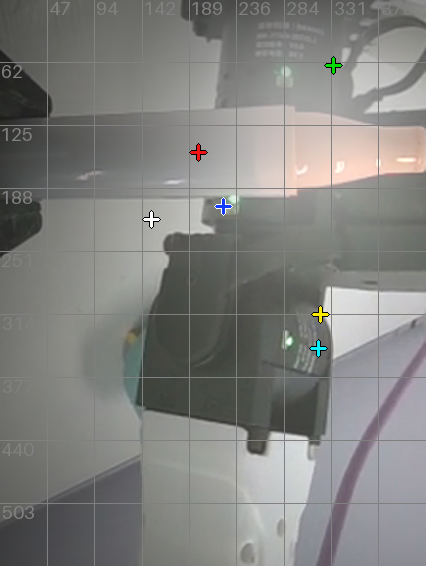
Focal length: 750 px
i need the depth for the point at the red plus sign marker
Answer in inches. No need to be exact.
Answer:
about 5 inches
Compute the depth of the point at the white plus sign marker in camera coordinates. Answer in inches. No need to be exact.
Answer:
about 23 inches
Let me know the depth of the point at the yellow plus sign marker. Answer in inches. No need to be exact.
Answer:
about 14 inches
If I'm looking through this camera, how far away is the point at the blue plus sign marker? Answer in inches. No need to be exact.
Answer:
about 12 inches
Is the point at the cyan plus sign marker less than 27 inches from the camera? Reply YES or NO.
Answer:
YES
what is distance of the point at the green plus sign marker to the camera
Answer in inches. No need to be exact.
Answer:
about 13 inches
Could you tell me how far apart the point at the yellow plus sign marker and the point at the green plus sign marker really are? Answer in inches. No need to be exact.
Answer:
about 4 inches
